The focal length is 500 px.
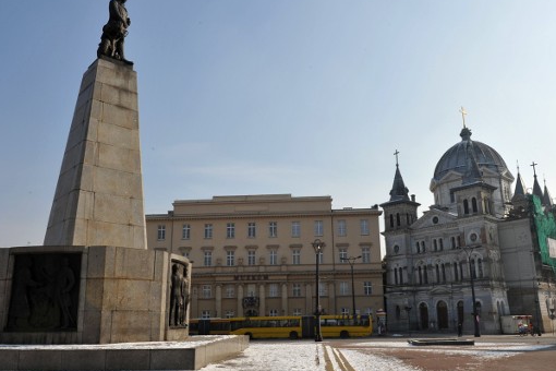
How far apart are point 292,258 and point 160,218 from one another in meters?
18.0

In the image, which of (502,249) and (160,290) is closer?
(160,290)

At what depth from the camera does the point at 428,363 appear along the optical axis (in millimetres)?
16821

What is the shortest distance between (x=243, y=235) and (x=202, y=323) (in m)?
21.5

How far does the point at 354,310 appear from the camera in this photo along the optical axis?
5437 cm

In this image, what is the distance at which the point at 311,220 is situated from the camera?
2495 inches

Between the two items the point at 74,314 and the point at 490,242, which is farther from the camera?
the point at 490,242

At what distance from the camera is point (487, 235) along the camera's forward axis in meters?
64.1

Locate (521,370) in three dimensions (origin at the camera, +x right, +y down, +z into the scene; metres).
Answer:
(7.15, 5.43, 14.04)

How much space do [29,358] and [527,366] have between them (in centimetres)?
1412

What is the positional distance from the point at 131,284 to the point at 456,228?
61.6m

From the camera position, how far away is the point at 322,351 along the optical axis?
20247 millimetres

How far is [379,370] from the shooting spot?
1442 cm

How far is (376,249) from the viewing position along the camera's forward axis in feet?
203

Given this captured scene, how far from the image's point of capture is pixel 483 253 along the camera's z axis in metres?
62.6

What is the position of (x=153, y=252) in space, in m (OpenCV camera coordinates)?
(-3.39, 1.84, 13.68)

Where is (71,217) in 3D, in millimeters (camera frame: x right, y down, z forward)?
(-5766, 912, 14203)

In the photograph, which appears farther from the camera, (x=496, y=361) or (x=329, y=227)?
(x=329, y=227)

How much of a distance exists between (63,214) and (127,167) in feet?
7.48

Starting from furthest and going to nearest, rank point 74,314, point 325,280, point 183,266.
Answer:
point 325,280 → point 183,266 → point 74,314

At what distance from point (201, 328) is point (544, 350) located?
2892 centimetres

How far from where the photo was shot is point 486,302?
195 ft

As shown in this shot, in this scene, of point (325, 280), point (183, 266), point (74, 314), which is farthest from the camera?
point (325, 280)
